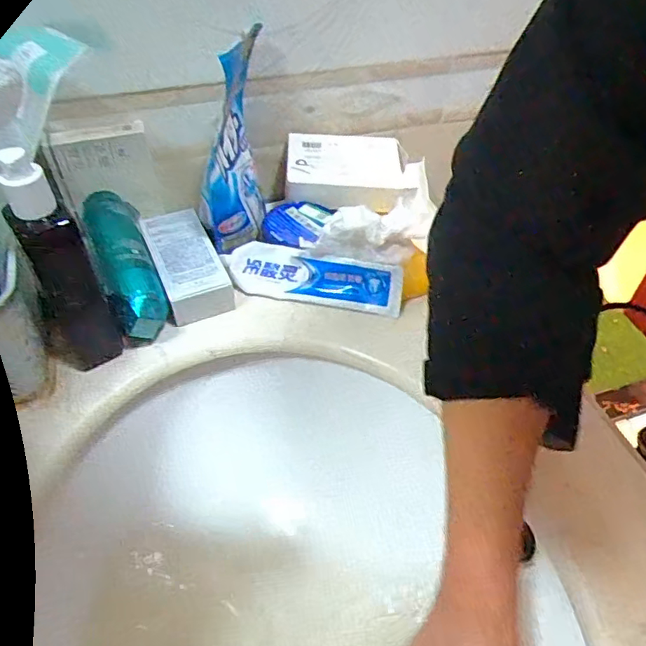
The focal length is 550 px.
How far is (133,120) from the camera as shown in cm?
49.0

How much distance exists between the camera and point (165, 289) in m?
0.438

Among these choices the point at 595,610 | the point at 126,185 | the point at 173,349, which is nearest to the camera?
the point at 595,610

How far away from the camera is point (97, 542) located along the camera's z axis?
44.1 cm

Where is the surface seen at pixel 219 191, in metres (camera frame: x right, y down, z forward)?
(-0.085, -0.107, 0.449)

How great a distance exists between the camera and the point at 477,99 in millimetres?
584

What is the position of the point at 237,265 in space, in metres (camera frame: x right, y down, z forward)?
(-0.074, -0.050, 0.477)

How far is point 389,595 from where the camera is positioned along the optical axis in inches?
16.96

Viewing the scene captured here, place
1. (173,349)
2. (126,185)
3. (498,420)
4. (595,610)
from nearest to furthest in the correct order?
(498,420) → (595,610) → (173,349) → (126,185)

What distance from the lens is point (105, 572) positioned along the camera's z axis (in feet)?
1.430

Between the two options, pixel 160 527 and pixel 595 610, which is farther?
pixel 160 527

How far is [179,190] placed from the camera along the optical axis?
21.34 inches

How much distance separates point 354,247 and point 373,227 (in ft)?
0.117

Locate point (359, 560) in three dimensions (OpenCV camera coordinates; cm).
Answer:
(3.1, 19.7, 45.6)

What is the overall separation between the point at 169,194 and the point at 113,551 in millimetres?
327

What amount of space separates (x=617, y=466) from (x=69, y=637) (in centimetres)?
41.3

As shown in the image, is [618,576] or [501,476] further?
[618,576]

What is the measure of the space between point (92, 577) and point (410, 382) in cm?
29.3

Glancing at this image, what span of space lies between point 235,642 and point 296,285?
11.39 inches

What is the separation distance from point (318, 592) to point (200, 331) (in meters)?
0.233

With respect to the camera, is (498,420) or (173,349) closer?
(498,420)

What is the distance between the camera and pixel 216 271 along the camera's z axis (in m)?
0.446

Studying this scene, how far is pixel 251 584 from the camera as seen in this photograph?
45.2 centimetres
